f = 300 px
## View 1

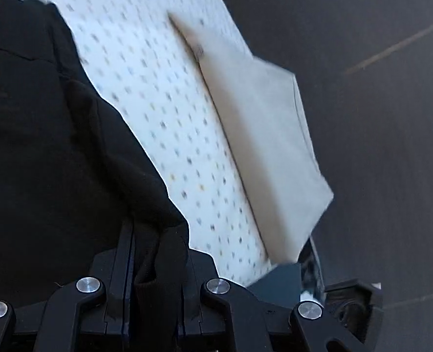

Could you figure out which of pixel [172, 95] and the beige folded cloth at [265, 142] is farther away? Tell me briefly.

I'd go with the beige folded cloth at [265, 142].

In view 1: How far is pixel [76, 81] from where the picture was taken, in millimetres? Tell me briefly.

200 mm.

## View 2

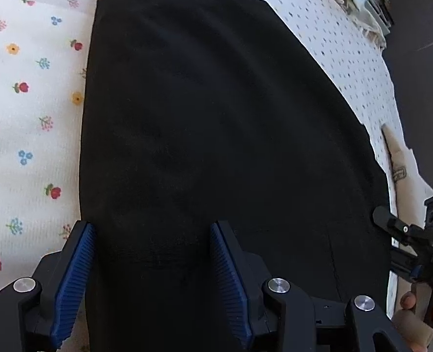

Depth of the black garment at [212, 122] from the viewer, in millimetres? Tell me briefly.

About 160 mm.

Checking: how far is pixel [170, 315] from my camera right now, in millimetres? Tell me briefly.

The camera is 120 mm from pixel [170, 315].

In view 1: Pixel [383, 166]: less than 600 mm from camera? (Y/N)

N

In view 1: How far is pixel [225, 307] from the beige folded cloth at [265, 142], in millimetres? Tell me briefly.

I'd say 427 mm.

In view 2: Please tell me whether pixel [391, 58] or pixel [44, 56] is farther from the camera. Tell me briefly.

Probably pixel [391, 58].

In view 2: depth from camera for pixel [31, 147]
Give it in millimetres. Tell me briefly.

It's about 121 mm away.

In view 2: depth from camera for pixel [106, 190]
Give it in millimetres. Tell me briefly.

Roughly 122 mm.

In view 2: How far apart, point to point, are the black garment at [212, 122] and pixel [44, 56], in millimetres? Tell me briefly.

Just about 99 mm.

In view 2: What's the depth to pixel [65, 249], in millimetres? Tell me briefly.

92 mm from the camera.

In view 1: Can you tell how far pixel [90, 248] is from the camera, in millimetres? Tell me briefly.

It's 179 mm away.

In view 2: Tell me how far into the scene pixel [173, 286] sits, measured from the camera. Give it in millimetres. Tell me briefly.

The depth is 123 mm.

